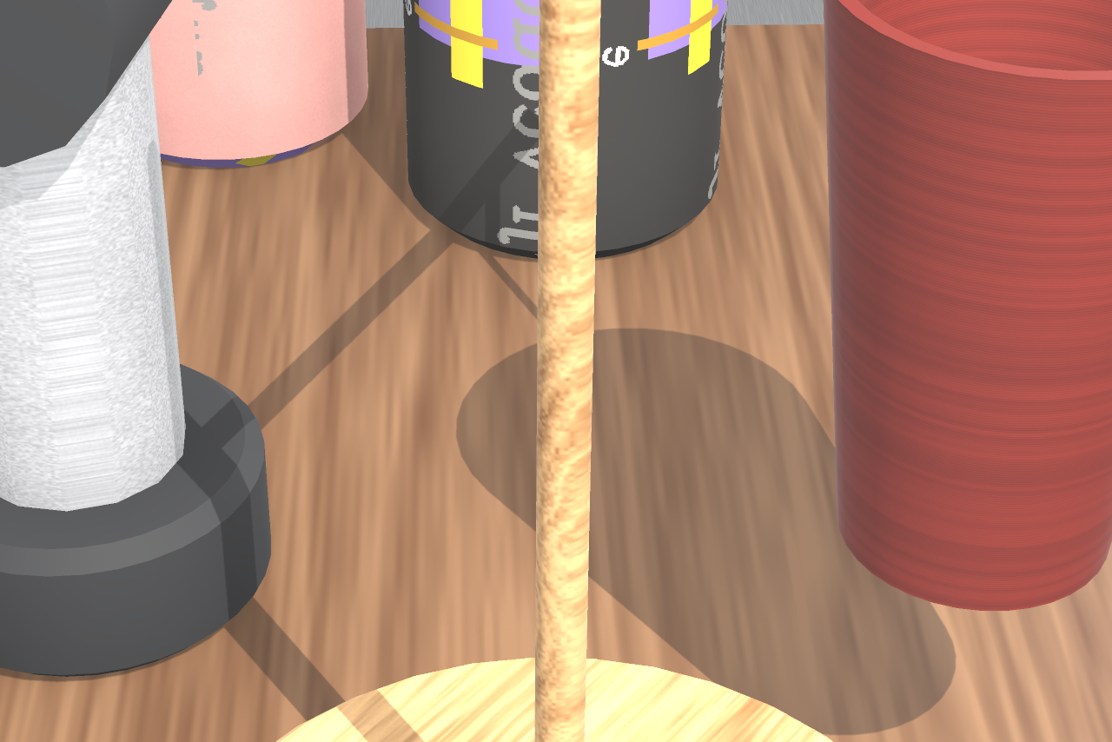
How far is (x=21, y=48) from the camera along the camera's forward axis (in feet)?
1.464

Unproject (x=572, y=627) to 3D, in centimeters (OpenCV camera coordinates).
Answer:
(0.3, 4.3, 41.0)

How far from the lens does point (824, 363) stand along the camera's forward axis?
2.071 feet

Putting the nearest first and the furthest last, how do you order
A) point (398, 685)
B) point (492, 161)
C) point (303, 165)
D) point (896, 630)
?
point (398, 685) < point (896, 630) < point (492, 161) < point (303, 165)

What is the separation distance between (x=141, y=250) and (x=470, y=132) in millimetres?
169

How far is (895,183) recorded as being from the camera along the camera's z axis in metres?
0.401

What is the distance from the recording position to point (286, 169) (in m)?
0.710

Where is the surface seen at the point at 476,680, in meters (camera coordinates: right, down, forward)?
(-0.016, 0.064, 0.509)

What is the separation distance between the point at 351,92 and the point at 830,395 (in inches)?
7.23

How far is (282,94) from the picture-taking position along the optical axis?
0.696 meters

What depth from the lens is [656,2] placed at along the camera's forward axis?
628 millimetres

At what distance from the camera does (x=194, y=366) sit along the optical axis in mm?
627

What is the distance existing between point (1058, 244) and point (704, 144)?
279mm

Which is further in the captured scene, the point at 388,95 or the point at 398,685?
the point at 388,95

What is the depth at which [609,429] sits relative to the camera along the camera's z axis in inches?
23.88

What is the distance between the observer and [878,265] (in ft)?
1.360

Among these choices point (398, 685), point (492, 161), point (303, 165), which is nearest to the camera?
point (398, 685)

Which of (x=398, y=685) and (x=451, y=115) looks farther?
(x=451, y=115)

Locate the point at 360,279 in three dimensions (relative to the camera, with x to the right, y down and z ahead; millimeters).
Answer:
(-53, -25, 662)

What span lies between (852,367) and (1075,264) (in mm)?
52

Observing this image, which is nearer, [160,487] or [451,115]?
[160,487]

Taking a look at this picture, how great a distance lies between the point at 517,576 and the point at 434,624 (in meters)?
0.025

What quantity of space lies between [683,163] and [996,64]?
0.286 meters
